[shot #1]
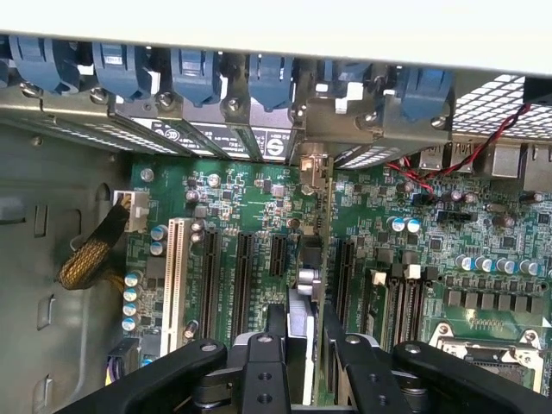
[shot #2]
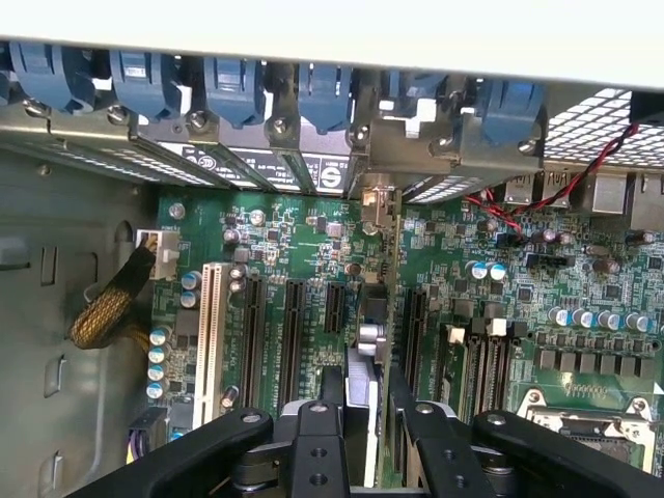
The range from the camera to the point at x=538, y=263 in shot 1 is 21.2 cm.
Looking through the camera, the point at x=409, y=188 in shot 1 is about 20.1 cm away.
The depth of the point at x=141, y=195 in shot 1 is 20.2 cm.
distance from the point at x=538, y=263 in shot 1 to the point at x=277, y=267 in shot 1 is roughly 16.5 cm
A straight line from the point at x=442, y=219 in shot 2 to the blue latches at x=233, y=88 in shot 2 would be 14.8 cm long.
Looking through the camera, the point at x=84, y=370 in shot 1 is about 18.8 cm away.
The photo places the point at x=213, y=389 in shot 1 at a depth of 9.4 cm.
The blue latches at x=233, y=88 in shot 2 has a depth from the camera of 8.7 cm.
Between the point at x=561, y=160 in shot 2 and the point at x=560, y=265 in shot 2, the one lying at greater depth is the point at x=560, y=265 in shot 2.
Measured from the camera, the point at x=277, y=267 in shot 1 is 20.9 cm away.
